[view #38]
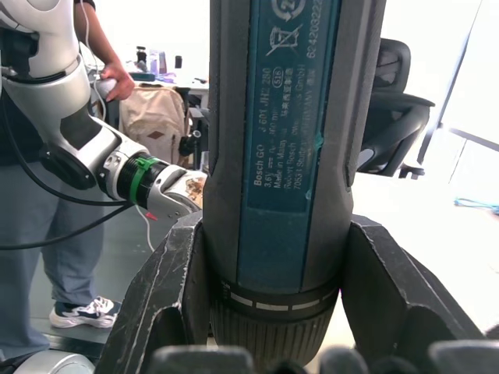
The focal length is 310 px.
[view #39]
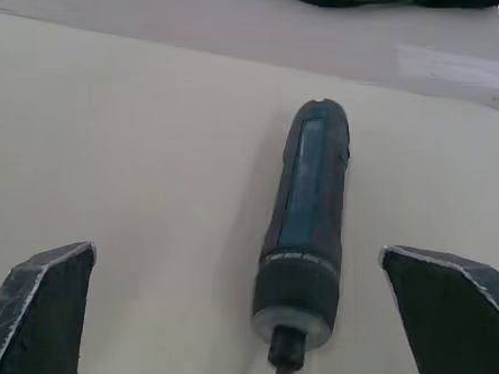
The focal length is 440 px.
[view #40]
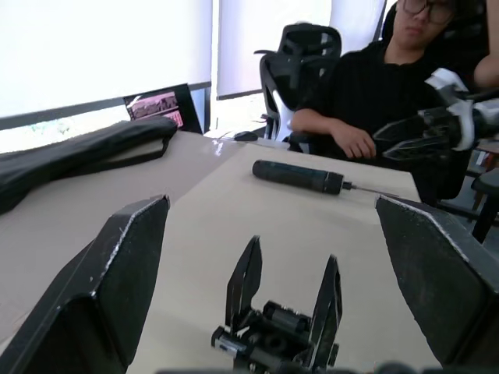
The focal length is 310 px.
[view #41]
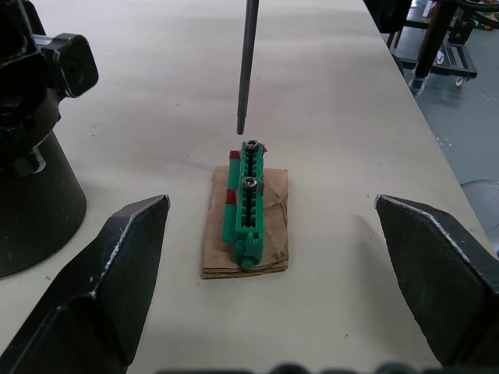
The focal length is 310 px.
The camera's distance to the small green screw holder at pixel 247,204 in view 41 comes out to 10.3 cm.
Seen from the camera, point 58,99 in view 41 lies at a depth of 8.6 cm.
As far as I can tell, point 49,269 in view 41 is 9.9 cm from the camera.
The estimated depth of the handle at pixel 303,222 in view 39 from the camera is 19.6 cm.
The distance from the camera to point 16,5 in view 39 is 38.6 cm.
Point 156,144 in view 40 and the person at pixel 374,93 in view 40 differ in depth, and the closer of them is point 156,144 in view 40.
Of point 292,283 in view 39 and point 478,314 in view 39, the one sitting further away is point 292,283 in view 39.
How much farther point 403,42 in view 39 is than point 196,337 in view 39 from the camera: 23.3 cm.
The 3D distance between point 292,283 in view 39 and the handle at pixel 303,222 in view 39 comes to 3.3 cm.
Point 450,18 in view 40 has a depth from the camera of 81.0 cm.
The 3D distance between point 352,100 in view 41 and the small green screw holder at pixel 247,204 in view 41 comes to 11.2 cm.
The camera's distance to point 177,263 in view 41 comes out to 10.1 cm.
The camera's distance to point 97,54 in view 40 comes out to 94.6 cm.
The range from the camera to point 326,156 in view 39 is 23.6 cm.
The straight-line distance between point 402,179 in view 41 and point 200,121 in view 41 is 10.0 cm.
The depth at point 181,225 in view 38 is 7.9 cm.
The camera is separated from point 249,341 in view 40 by 20.9 cm.
